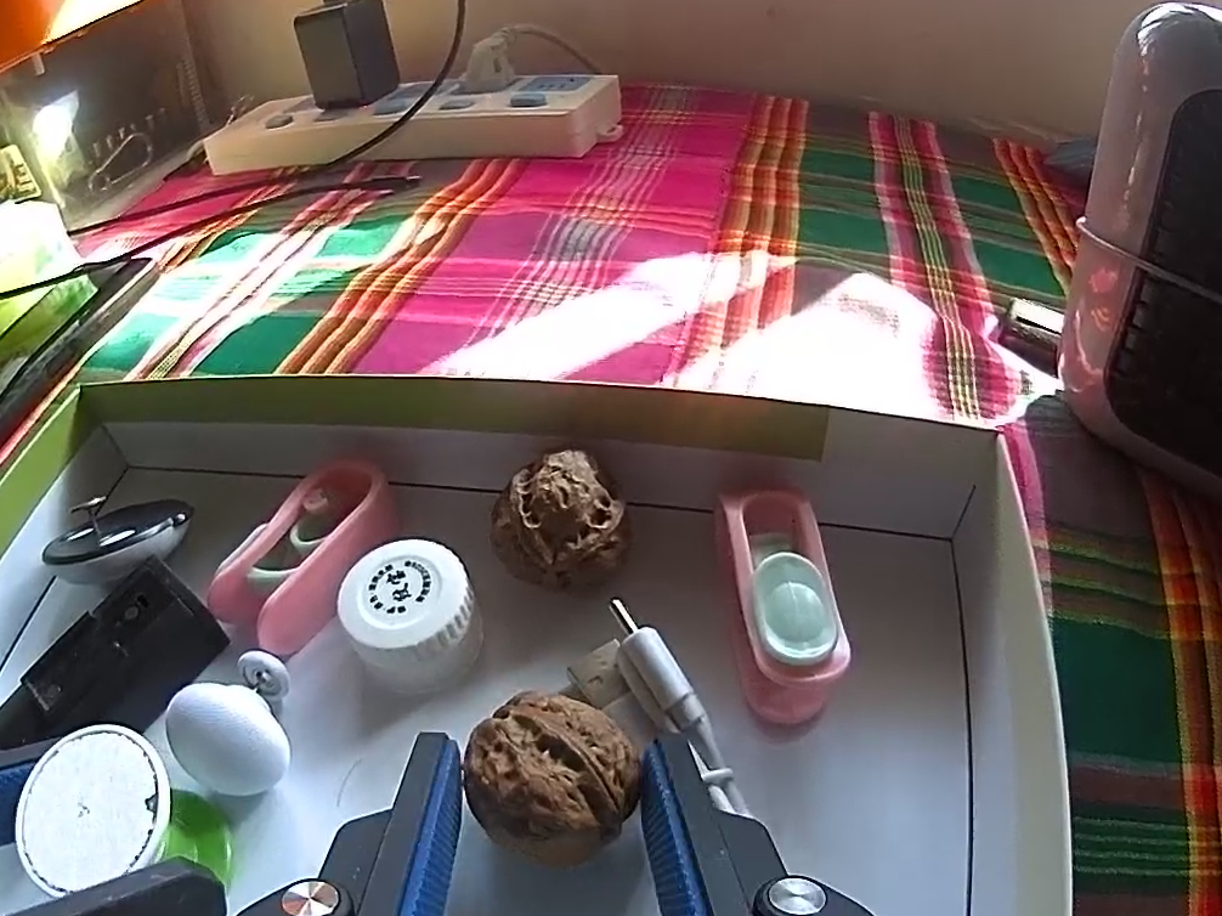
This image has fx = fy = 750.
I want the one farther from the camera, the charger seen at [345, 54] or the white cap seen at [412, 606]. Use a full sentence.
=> Between the charger seen at [345, 54] and the white cap seen at [412, 606], the one lying at greater depth is the charger.
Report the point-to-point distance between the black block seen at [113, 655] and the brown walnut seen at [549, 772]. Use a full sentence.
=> The black block seen at [113, 655] and the brown walnut seen at [549, 772] sit about 0.098 metres from each other.
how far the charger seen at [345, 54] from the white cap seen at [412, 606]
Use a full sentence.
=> The white cap seen at [412, 606] lies at a distance from the charger seen at [345, 54] of about 0.361 metres.
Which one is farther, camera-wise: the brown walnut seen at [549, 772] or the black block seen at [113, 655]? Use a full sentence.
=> Of the brown walnut seen at [549, 772] and the black block seen at [113, 655], the more distant from the viewpoint is the black block.
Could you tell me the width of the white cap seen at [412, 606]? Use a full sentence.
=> For the white cap seen at [412, 606], the width is 0.026 metres.
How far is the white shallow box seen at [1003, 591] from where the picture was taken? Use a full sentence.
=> From the viewpoint of this photo, the white shallow box seen at [1003, 591] is 0.121 metres away.
